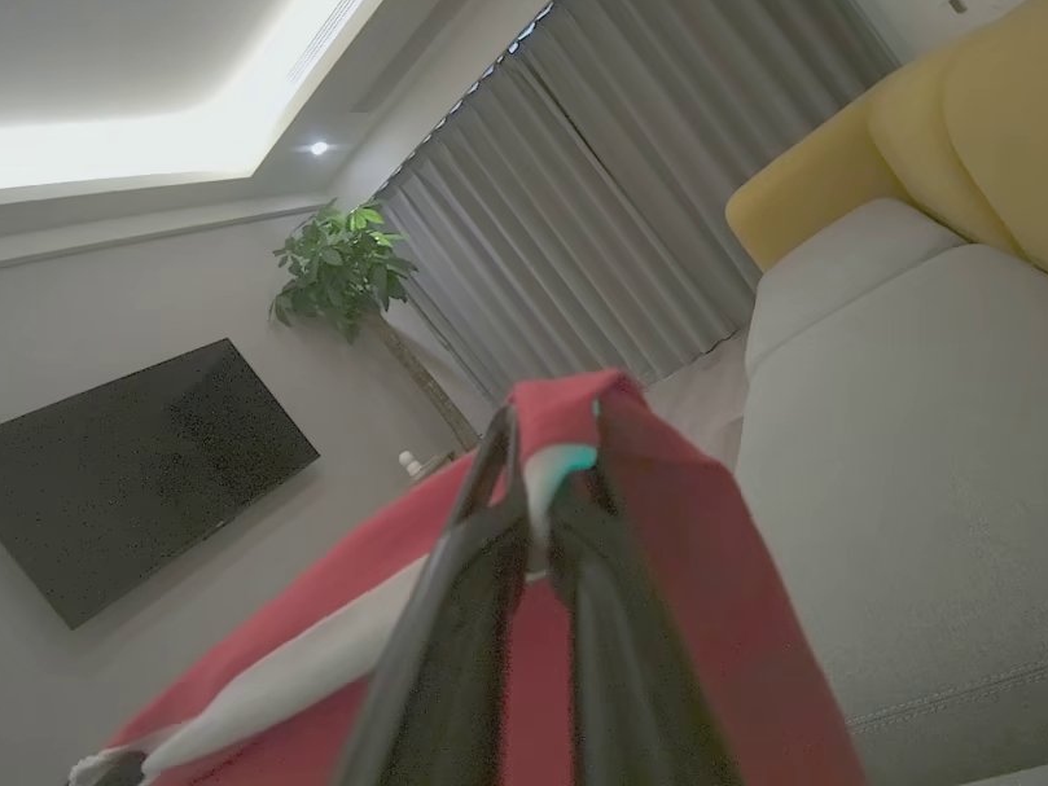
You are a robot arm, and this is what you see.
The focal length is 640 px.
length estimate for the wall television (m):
1.2
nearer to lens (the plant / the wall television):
wall television
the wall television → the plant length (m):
1.5
